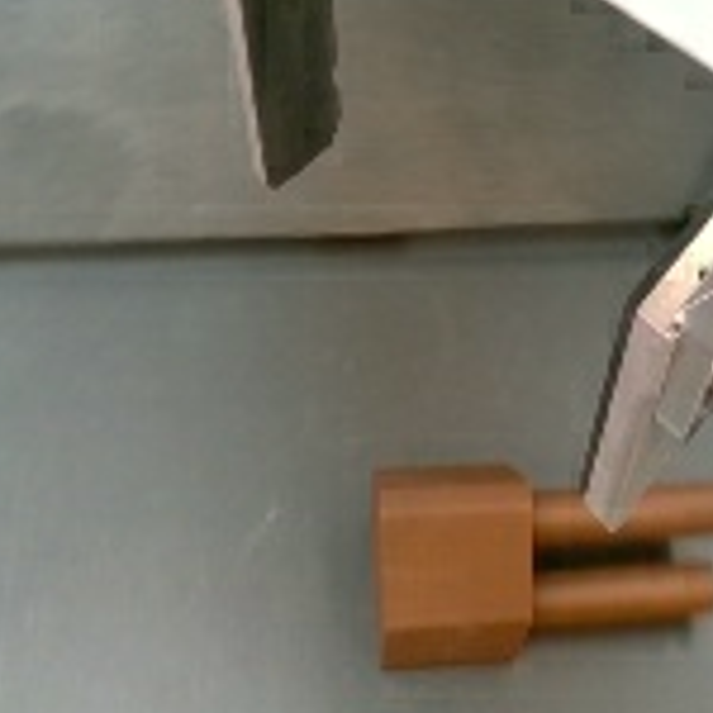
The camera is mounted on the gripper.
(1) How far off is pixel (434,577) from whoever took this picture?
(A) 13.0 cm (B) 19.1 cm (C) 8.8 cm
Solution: (B) 19.1 cm
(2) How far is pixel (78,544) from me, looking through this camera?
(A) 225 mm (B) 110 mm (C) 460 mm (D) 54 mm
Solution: (A) 225 mm
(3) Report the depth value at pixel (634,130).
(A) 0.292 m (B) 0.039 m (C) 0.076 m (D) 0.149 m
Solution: (A) 0.292 m
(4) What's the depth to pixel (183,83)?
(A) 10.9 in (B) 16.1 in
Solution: (A) 10.9 in
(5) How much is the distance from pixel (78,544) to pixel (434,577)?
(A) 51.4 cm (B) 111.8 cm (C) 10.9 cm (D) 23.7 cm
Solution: (C) 10.9 cm
